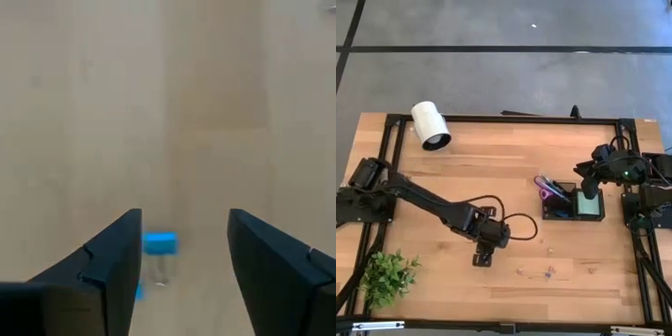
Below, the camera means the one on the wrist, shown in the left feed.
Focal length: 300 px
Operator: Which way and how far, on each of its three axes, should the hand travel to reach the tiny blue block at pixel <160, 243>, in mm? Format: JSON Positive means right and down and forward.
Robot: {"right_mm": -5, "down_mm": 27, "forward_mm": 28}
